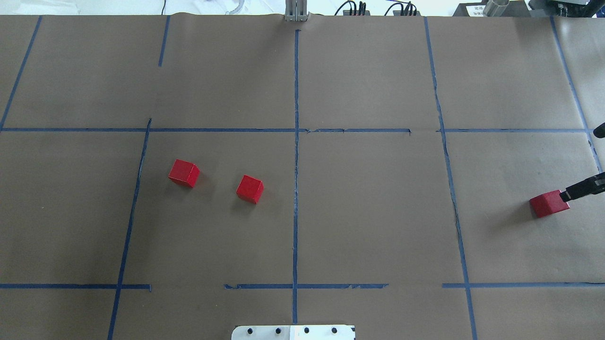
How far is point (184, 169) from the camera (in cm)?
79.9
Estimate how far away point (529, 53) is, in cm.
98.9
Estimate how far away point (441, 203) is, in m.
0.827
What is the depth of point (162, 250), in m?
0.787
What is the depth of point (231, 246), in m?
0.788
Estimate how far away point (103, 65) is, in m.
0.970
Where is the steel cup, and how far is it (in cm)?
(493, 8), 107.5 cm
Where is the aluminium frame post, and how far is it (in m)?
(296, 10), 0.993 m
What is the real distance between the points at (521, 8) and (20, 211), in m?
1.587
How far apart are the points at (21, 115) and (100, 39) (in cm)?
30.8
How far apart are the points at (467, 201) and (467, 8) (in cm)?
68.4
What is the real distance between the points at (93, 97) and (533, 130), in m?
1.219
